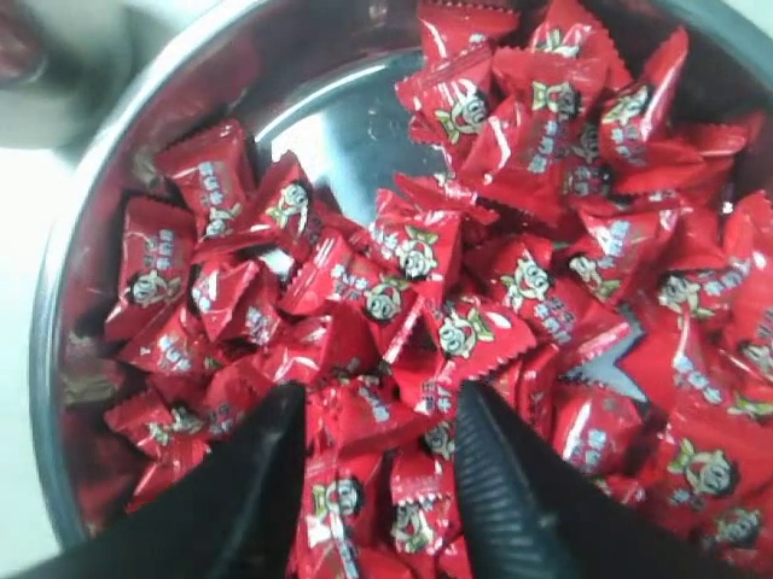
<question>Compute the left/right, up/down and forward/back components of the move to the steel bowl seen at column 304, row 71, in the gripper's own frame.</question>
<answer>left: 2.4 cm, up: 6.3 cm, forward: 10.4 cm</answer>
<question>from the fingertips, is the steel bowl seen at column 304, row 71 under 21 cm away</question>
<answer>yes</answer>
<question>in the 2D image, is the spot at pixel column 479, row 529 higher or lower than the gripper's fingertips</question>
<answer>lower</answer>
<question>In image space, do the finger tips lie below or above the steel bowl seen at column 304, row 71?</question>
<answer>below</answer>
